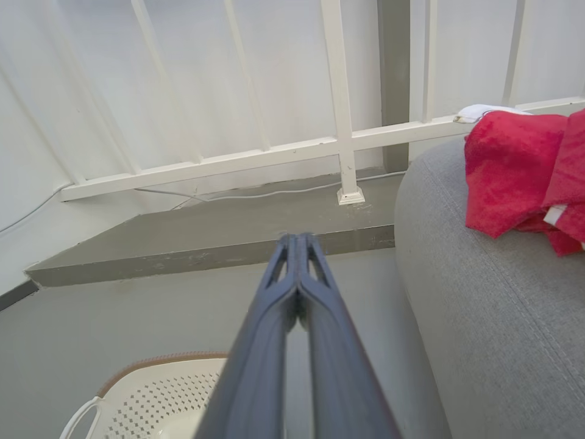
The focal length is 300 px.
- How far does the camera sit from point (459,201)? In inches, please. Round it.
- 14 inches
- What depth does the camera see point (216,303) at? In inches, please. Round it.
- 29 inches
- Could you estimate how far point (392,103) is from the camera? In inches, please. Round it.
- 36 inches
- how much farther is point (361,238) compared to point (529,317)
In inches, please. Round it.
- 21 inches
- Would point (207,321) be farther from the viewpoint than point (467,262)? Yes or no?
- yes
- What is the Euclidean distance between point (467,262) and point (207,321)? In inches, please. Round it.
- 23 inches
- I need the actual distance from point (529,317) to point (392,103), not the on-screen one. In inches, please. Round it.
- 32 inches
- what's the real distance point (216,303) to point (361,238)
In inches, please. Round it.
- 16 inches
